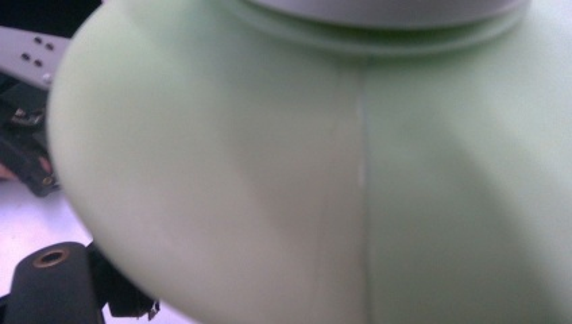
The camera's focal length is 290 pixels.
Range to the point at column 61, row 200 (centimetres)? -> 27.7cm
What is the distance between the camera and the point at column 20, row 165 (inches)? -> 9.0in
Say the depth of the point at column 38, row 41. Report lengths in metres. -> 0.222m
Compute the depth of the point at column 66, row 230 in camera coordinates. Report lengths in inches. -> 10.3in
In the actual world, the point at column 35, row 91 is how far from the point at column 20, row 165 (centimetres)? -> 6.0cm
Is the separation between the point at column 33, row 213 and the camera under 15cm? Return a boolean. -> false
